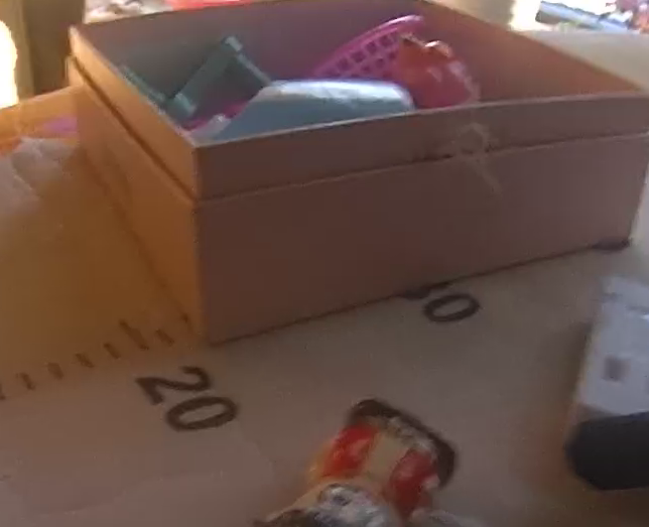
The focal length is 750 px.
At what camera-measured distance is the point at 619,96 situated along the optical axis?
279 mm

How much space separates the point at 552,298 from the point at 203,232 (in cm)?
13.6

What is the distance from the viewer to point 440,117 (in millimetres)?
242

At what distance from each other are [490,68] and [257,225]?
8.03 inches

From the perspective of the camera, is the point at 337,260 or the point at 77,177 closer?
the point at 337,260

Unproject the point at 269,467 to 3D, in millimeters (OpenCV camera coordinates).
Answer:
(-15, 55, 200)

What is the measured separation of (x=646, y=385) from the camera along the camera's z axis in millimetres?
203

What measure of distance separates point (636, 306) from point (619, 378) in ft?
0.145

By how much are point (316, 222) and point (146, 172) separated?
65 mm

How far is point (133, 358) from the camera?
23.9 centimetres

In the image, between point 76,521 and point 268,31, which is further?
point 268,31

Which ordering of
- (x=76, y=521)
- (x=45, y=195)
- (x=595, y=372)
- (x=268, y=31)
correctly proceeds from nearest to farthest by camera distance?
(x=76, y=521) < (x=595, y=372) < (x=45, y=195) < (x=268, y=31)

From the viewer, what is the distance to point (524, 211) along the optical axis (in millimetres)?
281

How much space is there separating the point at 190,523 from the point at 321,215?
0.344 feet

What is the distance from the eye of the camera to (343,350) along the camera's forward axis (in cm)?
24.6

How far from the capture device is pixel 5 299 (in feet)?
0.877

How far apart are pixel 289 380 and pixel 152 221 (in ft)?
0.263

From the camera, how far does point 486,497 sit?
0.193 m

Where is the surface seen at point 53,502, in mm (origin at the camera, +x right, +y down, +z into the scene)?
(-72, 62, 184)

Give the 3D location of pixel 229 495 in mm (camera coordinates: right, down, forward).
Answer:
(-25, 60, 190)

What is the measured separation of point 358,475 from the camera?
0.533 feet

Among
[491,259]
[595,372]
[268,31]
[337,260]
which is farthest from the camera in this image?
[268,31]
